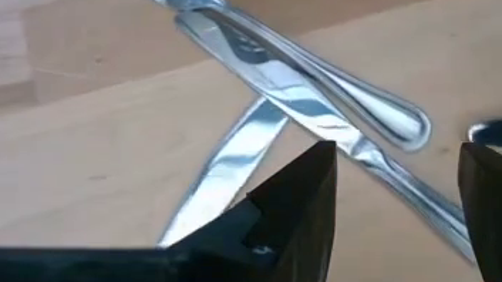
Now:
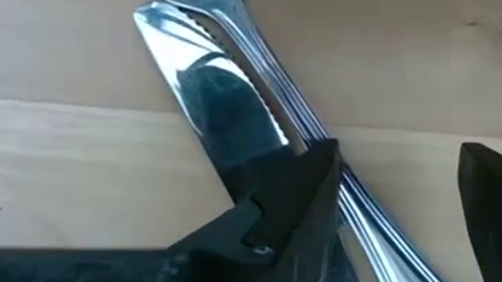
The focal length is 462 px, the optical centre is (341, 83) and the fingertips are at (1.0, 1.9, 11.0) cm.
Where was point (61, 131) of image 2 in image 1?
[162, 86]
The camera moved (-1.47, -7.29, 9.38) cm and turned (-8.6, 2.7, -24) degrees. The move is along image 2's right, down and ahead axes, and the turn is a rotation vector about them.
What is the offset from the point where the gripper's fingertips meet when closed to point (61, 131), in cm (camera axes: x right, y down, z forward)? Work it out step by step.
Same point in image 1: (162, 86)
Lens distortion: small
Without the rotation = (162, 86) rotated by (8.6, -2.7, 24) degrees = (162, -64)
Disparity in y = -64 - 131 = -195 px
Pixels from centre = -64 - 83 = -147 px
Depth = (focal length * move down - pixels from centre * move ahead) / disparity = (462 * (-7.29) - (-147) * 9.38) / (-195) = (-3367.98 - (-1378.86)) / (-195) = -1989.12 / (-195) = 10.2 cm
Right of the camera = (x - centre x) * depth / focal length = (61 - 341) * 10.2 / 462 = -6.2 cm
Down from the camera = (y - centre y) * depth / focal length = (131 - 83) * 10.2 / 462 = 1.1 cm
Offset = (right, down, depth) - fingertips = (-6.2, 1.1, 10.2) - (1.0, 1.9, 11.0) = (-7.2, -0.8, -0.8) cm
Would the fingertips close on that exact spot? no
